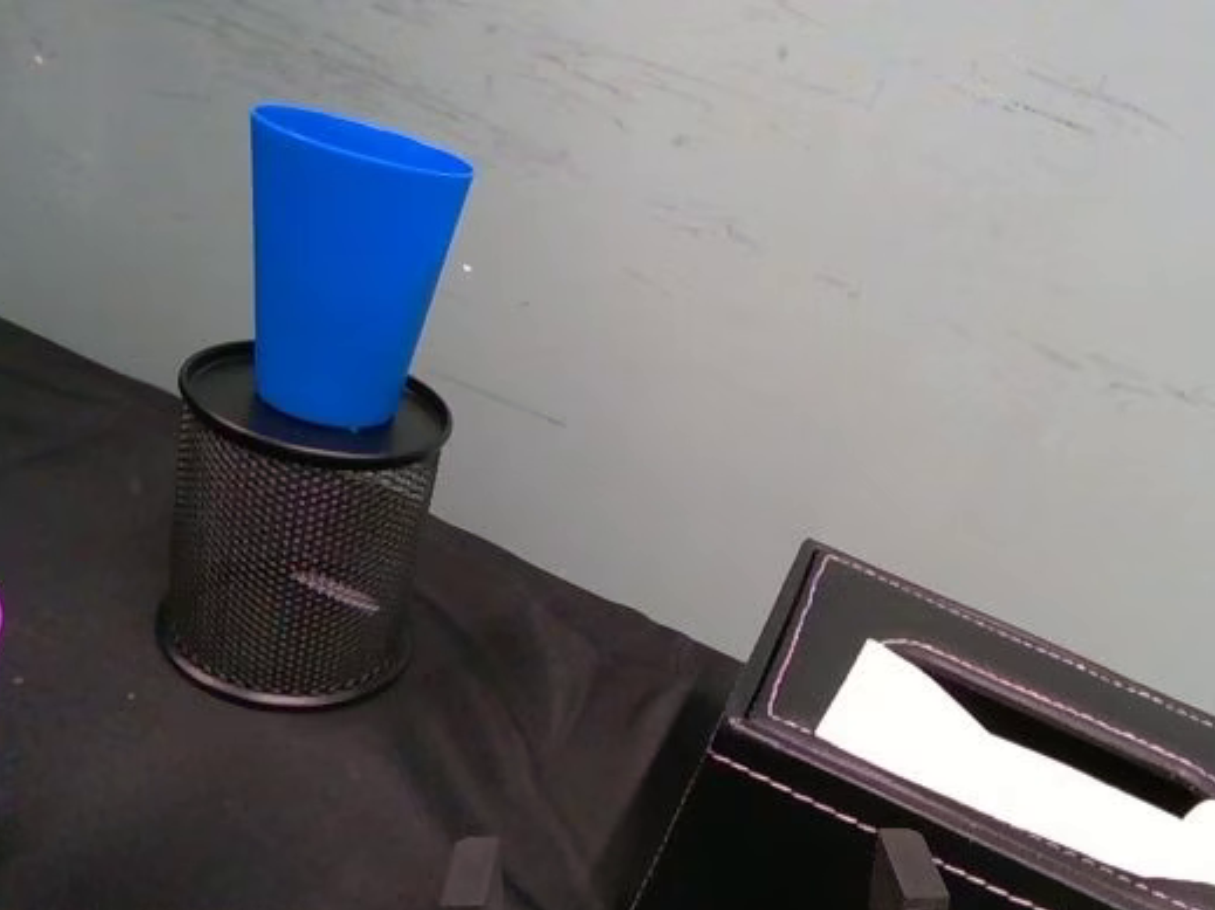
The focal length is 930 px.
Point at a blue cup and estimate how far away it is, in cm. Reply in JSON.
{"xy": [359, 200], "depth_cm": 24.2}
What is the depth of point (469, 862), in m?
0.152
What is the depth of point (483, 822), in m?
0.293
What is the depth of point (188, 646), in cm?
30.6
